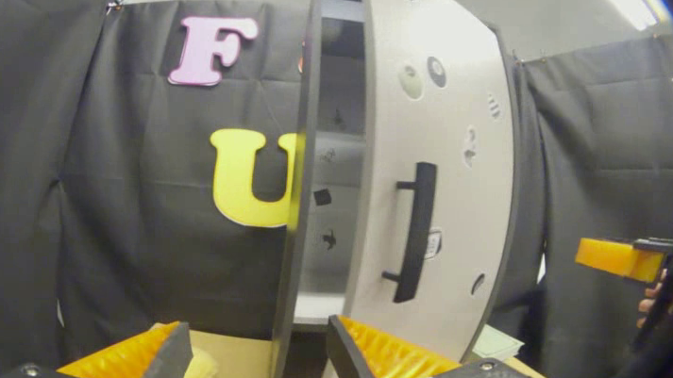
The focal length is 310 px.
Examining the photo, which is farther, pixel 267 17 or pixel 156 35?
pixel 267 17

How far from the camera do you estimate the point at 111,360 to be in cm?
7.4

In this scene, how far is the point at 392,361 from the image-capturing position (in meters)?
0.101

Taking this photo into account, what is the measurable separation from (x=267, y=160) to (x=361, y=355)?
80.8 centimetres

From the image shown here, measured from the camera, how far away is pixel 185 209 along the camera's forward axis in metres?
0.797

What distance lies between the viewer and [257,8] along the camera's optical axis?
92.7cm

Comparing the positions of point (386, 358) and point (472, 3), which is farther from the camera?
point (472, 3)

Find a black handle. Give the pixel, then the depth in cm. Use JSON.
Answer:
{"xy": [417, 231], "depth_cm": 19.9}

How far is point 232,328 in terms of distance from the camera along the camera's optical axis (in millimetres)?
823

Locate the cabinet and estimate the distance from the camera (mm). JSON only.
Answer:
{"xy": [336, 195], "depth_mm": 750}

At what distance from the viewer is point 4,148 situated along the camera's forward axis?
396 millimetres

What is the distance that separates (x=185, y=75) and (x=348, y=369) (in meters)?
1.029

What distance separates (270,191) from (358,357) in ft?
2.567

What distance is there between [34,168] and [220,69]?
2.307 ft

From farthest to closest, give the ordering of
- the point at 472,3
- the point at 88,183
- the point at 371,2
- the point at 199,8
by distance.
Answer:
1. the point at 472,3
2. the point at 199,8
3. the point at 88,183
4. the point at 371,2

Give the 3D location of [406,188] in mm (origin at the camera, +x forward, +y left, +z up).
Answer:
(232, -55, 0)

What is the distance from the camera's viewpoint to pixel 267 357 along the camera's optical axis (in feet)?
2.446

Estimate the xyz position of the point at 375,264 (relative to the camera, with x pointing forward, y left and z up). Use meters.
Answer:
(0.221, -0.031, -0.064)

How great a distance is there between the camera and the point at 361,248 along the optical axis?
8.41 inches
